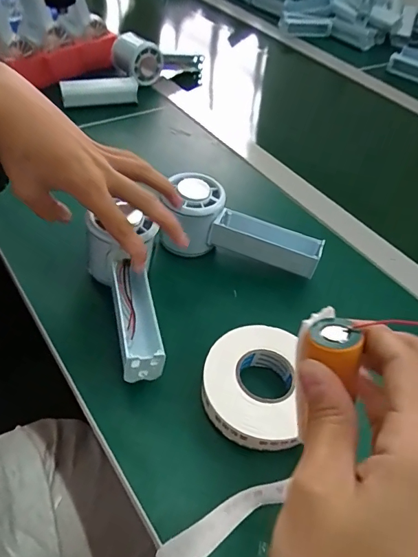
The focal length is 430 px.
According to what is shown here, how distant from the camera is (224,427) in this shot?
11.24 inches

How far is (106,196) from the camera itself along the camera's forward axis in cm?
30.2

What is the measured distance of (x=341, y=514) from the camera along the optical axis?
0.131m

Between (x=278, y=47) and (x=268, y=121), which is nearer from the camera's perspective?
(x=278, y=47)

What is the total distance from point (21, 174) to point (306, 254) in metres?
0.231

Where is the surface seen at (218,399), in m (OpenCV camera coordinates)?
(0.006, 0.081, 0.287)

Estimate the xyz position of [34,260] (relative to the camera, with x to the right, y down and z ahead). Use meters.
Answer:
(-0.168, -0.018, 0.413)

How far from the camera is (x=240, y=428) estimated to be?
0.909 feet

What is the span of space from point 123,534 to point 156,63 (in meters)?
0.613

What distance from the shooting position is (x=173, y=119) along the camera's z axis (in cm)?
59.2

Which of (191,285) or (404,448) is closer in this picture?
(404,448)

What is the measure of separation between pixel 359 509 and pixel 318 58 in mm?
873

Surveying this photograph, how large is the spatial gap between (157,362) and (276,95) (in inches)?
35.54

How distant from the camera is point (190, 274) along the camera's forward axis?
0.400m

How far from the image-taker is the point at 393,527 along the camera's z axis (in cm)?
12.4

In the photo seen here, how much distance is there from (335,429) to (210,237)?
265 millimetres

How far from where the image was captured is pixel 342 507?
133mm

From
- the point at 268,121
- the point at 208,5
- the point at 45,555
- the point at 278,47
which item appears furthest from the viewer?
the point at 268,121

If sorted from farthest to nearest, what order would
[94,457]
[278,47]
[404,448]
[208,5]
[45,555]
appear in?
[208,5]
[278,47]
[94,457]
[45,555]
[404,448]

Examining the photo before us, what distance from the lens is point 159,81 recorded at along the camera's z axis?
65.5 centimetres

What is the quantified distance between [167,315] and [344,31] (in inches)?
31.51

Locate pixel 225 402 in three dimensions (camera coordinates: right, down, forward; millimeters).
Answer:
(11, 83, 286)

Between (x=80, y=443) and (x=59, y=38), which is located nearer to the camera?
(x=80, y=443)
